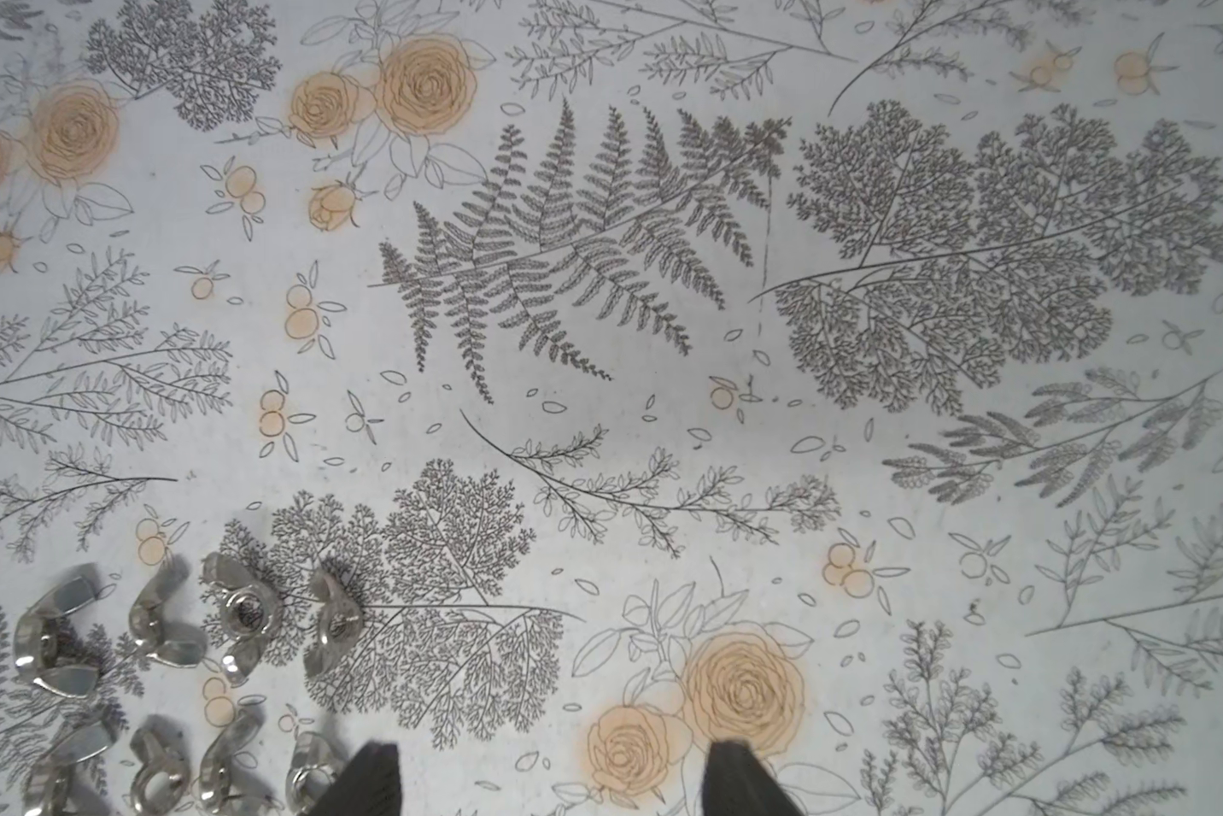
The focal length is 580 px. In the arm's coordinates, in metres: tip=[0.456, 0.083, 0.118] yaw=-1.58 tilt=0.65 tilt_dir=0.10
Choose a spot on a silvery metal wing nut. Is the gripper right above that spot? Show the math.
Silvery metal wing nut: at (67, 680)
Going straight down, the gripper lands at: (578, 670)
Error right in the image ~ -0.175 m
Error up in the image ~ -0.006 m
Image right, in the arm's axes = (cos(yaw), sin(yaw)) = (cos(-1.58), sin(-1.58)) = (-0.009, -1.000)
Image up, in the arm's axes = (-sin(yaw), cos(yaw)) = (1.000, -0.009)
Move = error right * image right + error up * image up = -0.175 * (-0.009, -1.000) + (-0.006) * (1.000, -0.009) = (-0.004, 0.175) m
New position = tip + move = (0.456, 0.083) + (-0.004, 0.175) = (0.452, 0.258) m
Distance to move = sqrt((-0.004)**2 + 0.175**2) = 0.175 m
Lined up (within 0.02 m)? 0.175 >= 0.02, so no
